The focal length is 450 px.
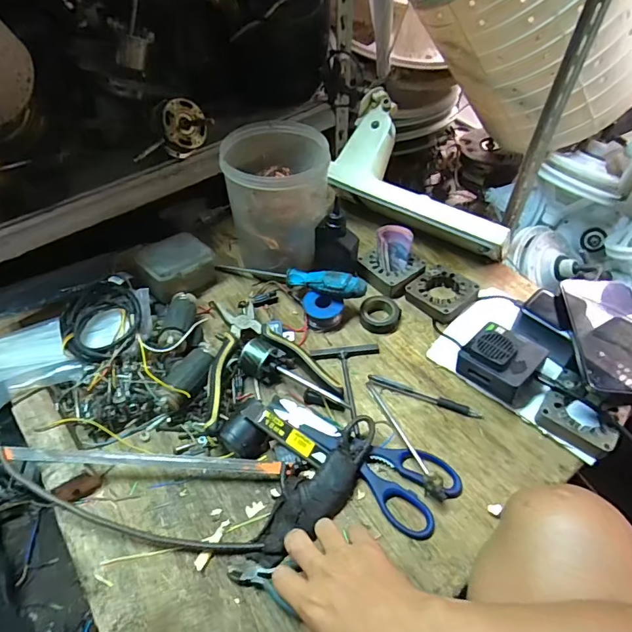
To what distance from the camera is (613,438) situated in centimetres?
46.7

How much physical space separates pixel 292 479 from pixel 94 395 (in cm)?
24.2

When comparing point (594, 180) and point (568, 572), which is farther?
point (594, 180)

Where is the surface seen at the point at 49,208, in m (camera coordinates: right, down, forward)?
(-0.380, -0.154, 0.639)

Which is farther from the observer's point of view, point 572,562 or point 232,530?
point 232,530

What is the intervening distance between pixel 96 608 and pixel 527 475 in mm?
441

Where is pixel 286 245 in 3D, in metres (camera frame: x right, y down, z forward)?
(-0.040, -0.097, 0.618)

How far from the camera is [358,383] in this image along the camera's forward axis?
0.549 m

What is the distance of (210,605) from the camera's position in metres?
0.408

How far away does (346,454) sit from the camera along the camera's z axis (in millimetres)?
468

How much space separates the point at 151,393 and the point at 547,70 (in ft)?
2.220

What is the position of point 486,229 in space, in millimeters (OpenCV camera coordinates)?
(231, -117, 607)

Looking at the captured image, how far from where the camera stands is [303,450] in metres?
0.473

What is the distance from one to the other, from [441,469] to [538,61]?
0.568 metres

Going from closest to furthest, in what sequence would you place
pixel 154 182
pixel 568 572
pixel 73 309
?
pixel 568 572 → pixel 73 309 → pixel 154 182

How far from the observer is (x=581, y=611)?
0.955 feet

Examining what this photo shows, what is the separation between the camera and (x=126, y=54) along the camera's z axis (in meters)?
0.660

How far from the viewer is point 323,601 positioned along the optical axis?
35.0cm

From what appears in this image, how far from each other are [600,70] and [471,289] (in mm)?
369

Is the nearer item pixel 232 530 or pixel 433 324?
pixel 232 530

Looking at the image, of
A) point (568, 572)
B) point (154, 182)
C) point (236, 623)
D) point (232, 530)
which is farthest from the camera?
point (154, 182)

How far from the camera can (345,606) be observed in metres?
0.344

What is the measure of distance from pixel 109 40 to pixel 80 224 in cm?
26.9
